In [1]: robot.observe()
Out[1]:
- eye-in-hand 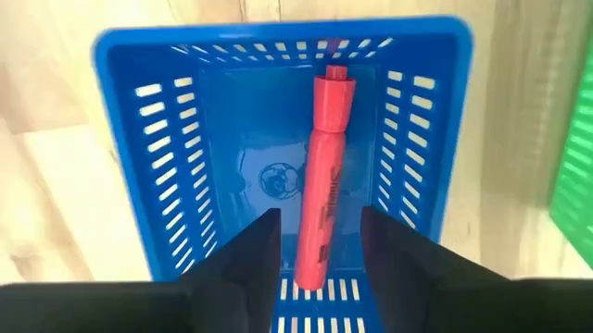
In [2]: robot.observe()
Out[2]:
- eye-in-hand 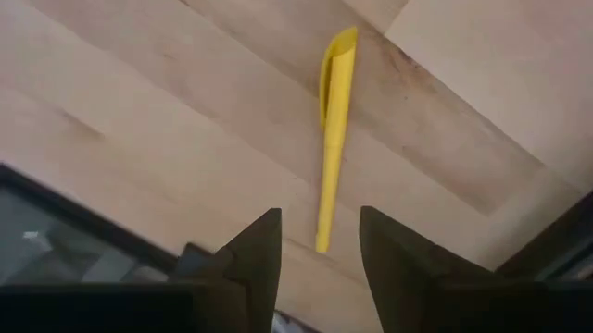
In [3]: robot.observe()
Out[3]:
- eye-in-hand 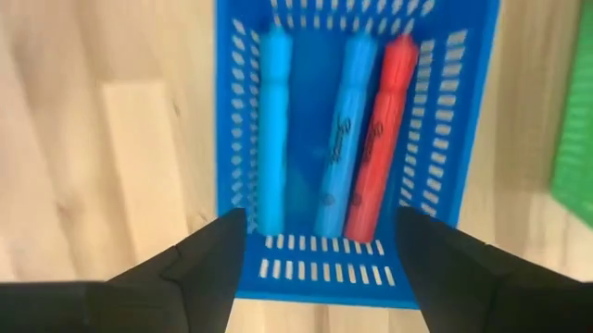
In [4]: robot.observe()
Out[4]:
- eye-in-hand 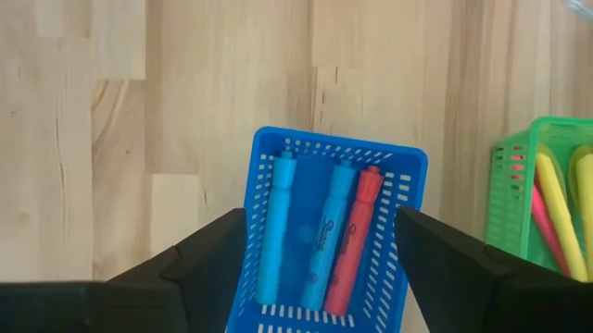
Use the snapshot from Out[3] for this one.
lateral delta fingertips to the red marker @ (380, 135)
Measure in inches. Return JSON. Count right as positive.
{"right_in": 1.5}

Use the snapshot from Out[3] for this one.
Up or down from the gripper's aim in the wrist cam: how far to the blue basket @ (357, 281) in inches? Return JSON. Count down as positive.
{"down_in": 2.4}

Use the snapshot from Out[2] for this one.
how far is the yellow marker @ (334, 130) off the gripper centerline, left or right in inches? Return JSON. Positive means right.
{"right_in": 0.5}

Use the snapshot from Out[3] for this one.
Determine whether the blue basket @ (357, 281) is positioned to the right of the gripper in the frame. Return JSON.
{"value": true}

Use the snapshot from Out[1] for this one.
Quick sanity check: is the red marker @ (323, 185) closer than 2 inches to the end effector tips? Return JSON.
{"value": true}

